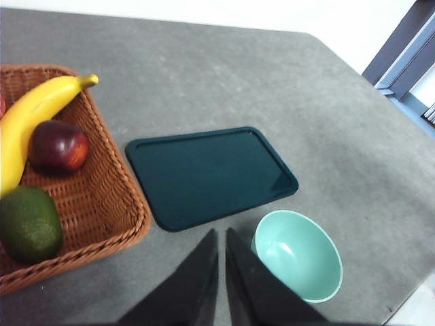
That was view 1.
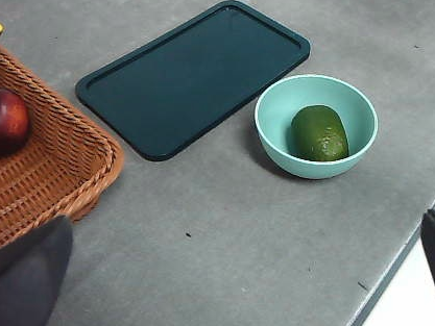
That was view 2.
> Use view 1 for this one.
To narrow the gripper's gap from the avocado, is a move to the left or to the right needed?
left
